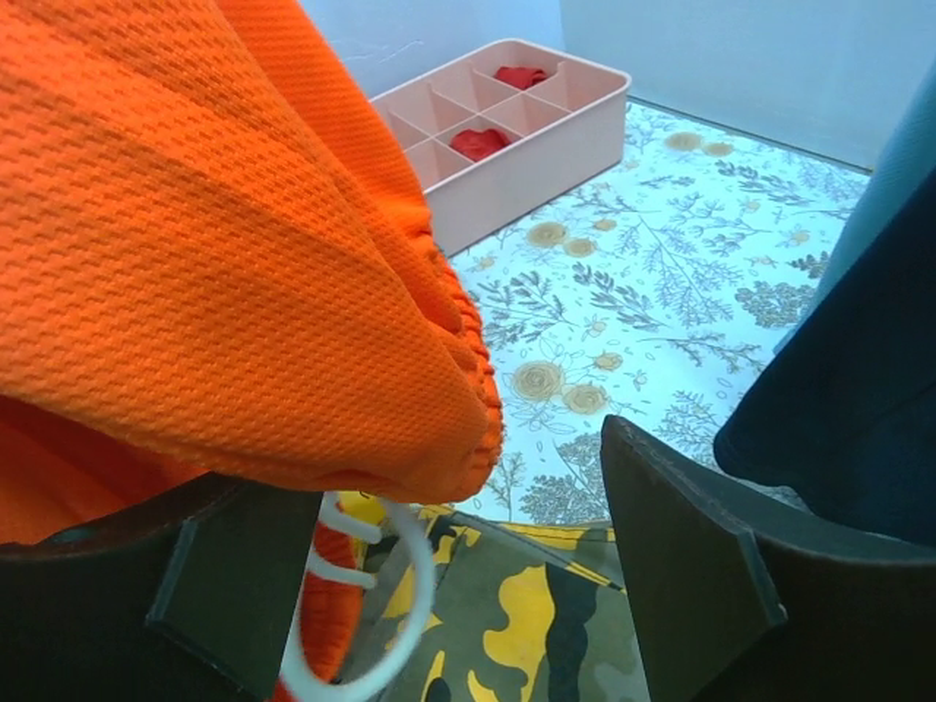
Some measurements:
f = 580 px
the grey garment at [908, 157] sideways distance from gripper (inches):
7 to the right
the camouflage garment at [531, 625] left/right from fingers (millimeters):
33 to the right
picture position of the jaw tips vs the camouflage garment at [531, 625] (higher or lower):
higher
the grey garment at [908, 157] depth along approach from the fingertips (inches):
5
